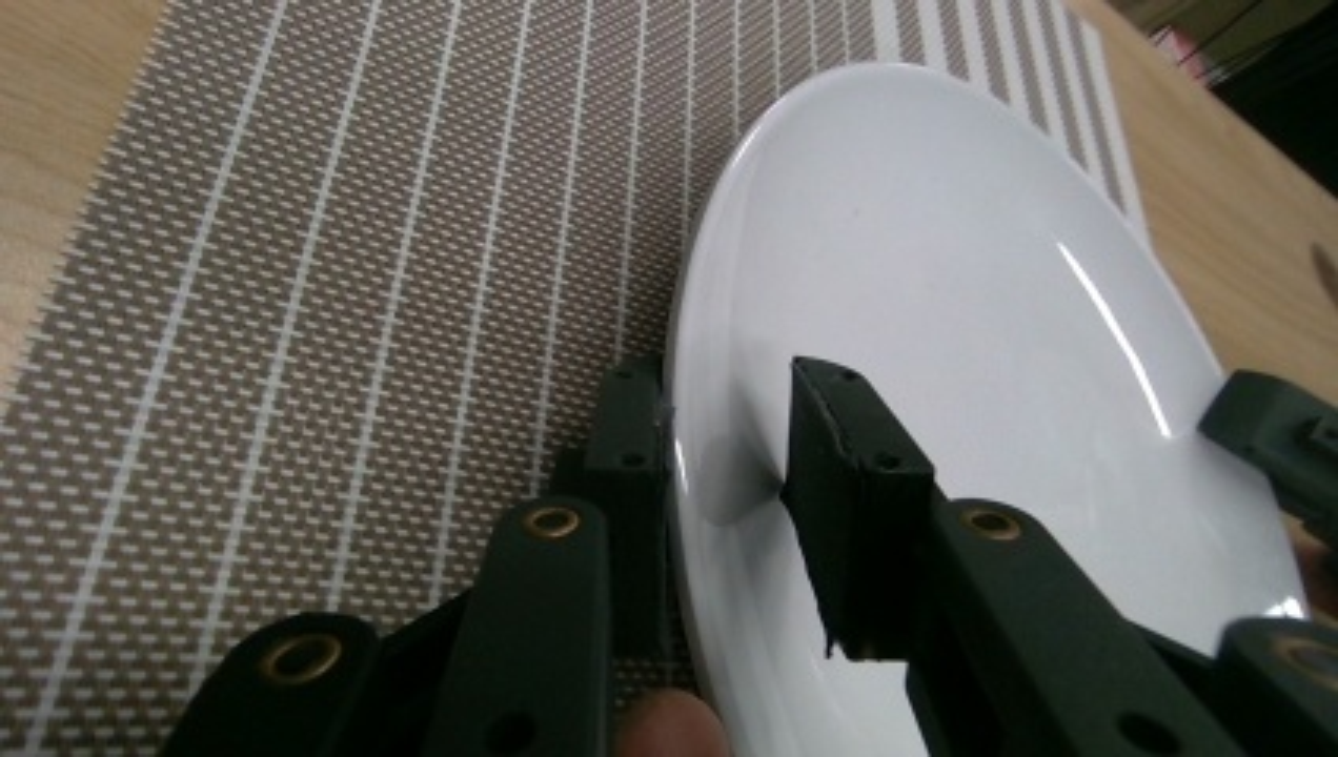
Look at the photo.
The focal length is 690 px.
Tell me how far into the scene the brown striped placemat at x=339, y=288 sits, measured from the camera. 10.1 cm
